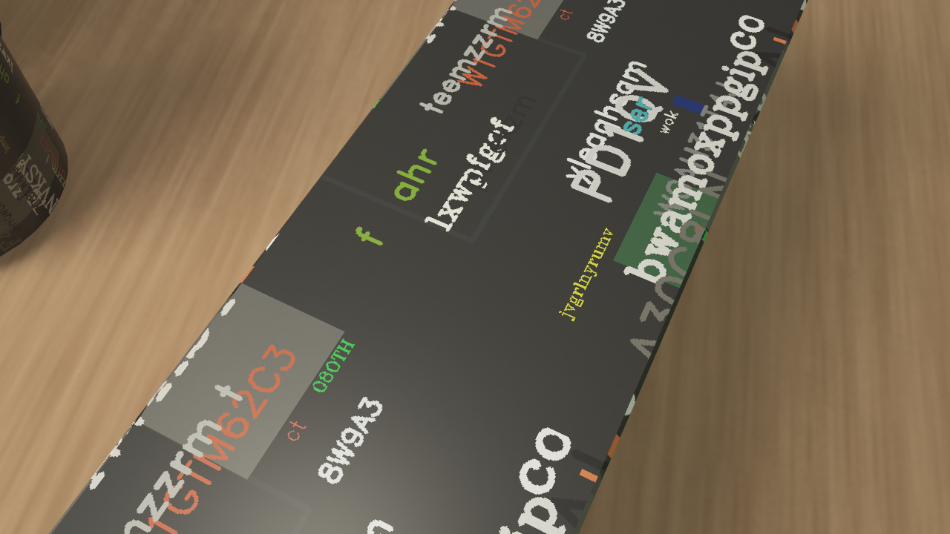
the spot at column 438, row 170 range from camera: 7 inches
the spot at column 681, row 515 depth value: 8 inches
farther target (the spot at column 316, row 197, the spot at column 677, row 320): the spot at column 677, row 320
measured distance the spot at column 681, row 515 to the spot at column 438, row 170: 4 inches
which farther the spot at column 423, row 44 or the spot at column 65, row 80: the spot at column 65, row 80
the spot at column 415, row 437 camera range: 6 inches
